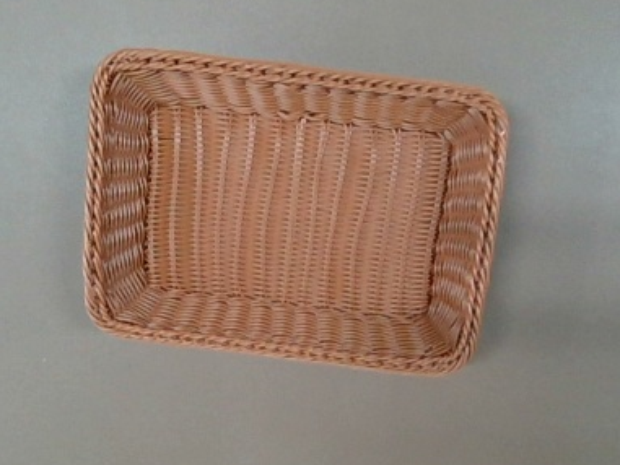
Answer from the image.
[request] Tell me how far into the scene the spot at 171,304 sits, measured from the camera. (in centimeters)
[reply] 58.6 cm, roughly.
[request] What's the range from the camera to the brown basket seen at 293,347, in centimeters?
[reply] Around 54.6 cm.
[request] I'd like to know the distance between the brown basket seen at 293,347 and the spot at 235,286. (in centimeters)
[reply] roughly 9.3 cm
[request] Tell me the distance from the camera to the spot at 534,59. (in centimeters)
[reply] Around 57.1 cm.
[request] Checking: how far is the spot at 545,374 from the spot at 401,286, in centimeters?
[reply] Just about 16.8 cm.
